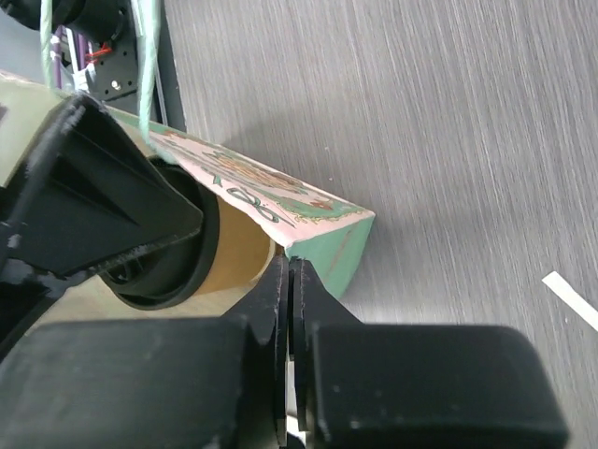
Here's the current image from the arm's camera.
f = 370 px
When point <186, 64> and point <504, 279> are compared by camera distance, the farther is point <186, 64>.
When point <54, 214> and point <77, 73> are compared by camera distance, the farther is point <77, 73>.
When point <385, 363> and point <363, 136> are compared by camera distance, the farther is point <363, 136>.
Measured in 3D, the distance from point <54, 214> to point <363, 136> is 32.8 centimeters.
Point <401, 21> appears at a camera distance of 37.7 centimeters.
